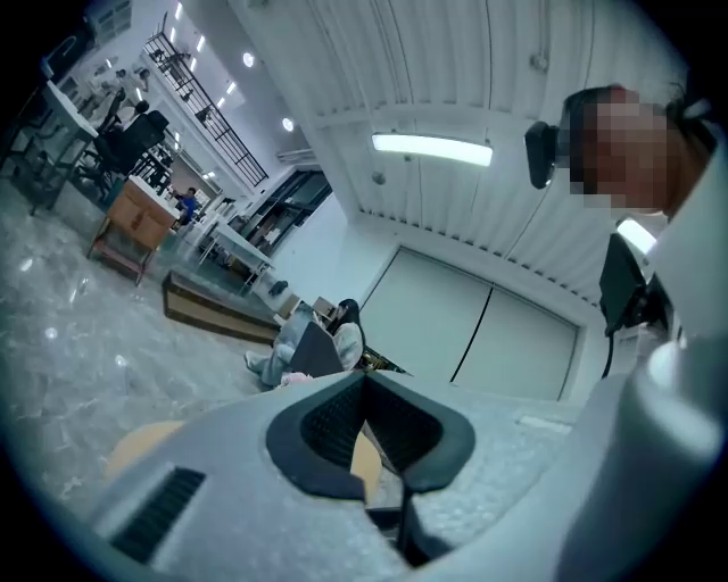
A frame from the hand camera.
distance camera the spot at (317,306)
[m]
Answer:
Approximately 2.85 metres.
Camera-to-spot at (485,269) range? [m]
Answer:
2.31 metres, roughly.
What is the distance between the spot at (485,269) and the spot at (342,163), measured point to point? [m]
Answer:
Roughly 2.82 metres.
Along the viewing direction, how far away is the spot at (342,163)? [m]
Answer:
Estimated at 2.45 metres.
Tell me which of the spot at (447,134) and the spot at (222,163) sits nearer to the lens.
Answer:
The spot at (447,134) is nearer the lens.
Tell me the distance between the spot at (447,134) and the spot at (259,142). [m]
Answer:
Straight line: 7.59 metres.
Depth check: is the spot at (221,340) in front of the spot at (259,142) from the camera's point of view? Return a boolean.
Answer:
True
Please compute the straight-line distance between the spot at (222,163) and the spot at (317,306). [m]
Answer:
I get 6.93 metres.
